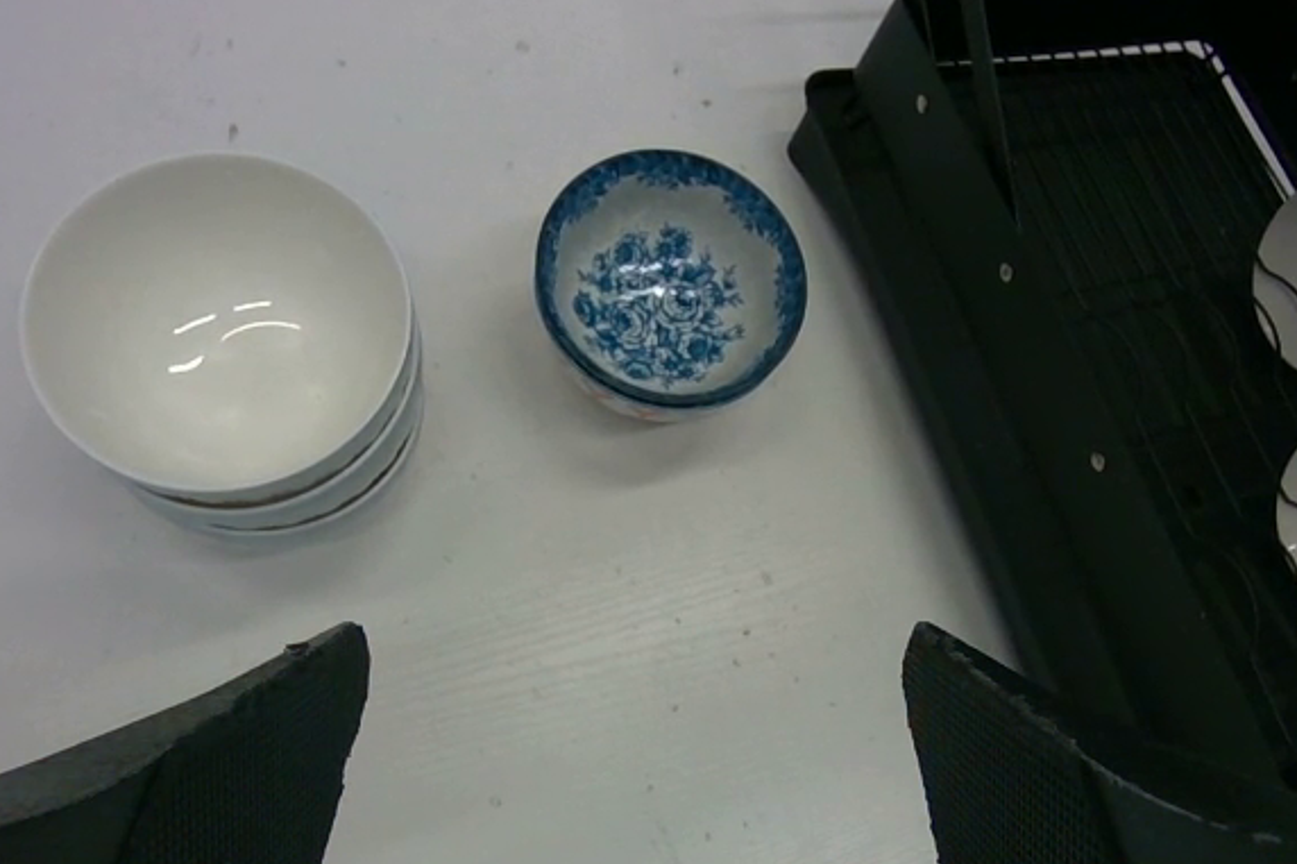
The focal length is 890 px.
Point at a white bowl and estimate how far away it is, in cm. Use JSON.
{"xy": [218, 327], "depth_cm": 28.9}
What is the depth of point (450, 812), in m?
0.36
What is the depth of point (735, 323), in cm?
41.4
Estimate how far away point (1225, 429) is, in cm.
48.4
